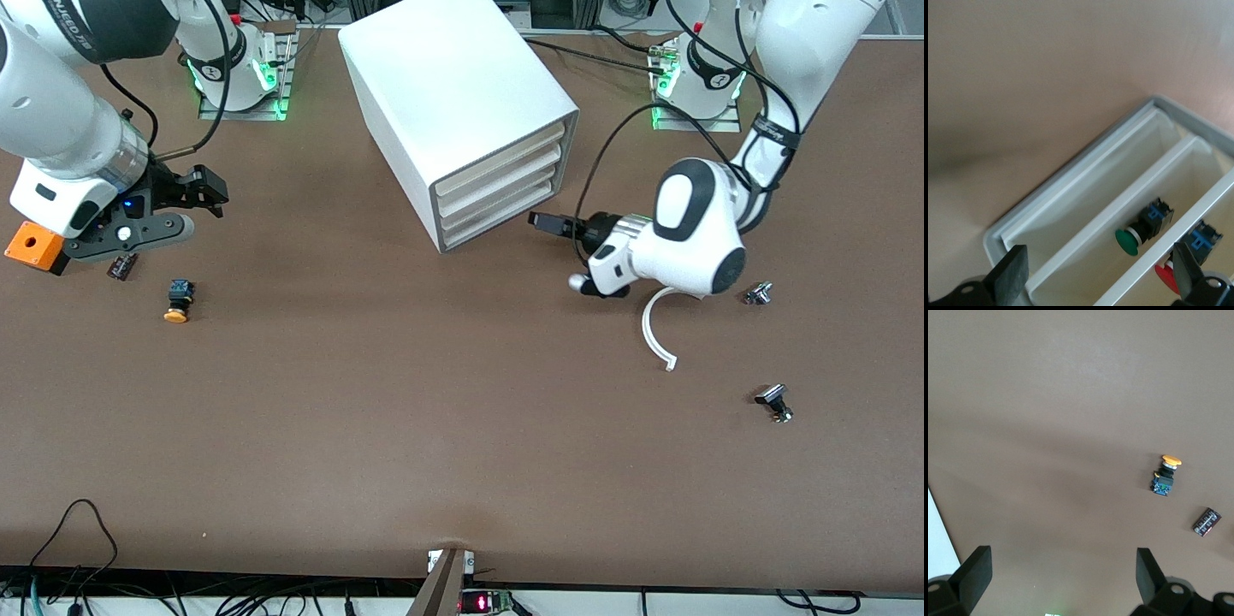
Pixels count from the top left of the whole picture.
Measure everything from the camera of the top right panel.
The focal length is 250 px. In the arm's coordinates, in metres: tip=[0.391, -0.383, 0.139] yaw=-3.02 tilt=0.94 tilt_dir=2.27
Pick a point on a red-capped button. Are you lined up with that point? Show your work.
Red-capped button: pixel (1166, 275)
Spot straight below the gripper: (1017, 134)
Offset right in the image ~ 0.055 m
Offset up in the image ~ -0.108 m
Image right, in the arm's axes = (cos(yaw), sin(yaw)) = (cos(-3.02), sin(-3.02)) = (-0.993, -0.121)
Image up, in the arm's axes = (-sin(yaw), cos(yaw)) = (0.121, -0.993)
Move = offset right * image right + offset up * image up = 0.055 * (-0.993, -0.121) + (-0.108) * (0.121, -0.993) = (-0.068, 0.101) m
Target = tip + move = (0.391, -0.383) + (-0.068, 0.101) = (0.323, -0.282) m
Distance to move = sqrt((-0.068)**2 + 0.101**2) = 0.122 m
Lined up (within 0.02 m)? 0.122 >= 0.02, so no
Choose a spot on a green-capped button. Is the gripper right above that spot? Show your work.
Green-capped button: pixel (1132, 240)
Spot straight below the gripper: (1017, 134)
Offset right in the image ~ 0.059 m
Offset up in the image ~ -0.130 m
Image right, in the arm's axes = (cos(yaw), sin(yaw)) = (cos(-3.02), sin(-3.02)) = (-0.993, -0.121)
Image up, in the arm's axes = (-sin(yaw), cos(yaw)) = (0.121, -0.993)
Move = offset right * image right + offset up * image up = 0.059 * (-0.993, -0.121) + (-0.130) * (0.121, -0.993) = (-0.074, 0.122) m
Target = tip + move = (0.391, -0.383) + (-0.074, 0.122) = (0.317, -0.261) m
Distance to move = sqrt((-0.074)**2 + 0.122**2) = 0.143 m
Lined up (within 0.02 m)? 0.143 >= 0.02, so no
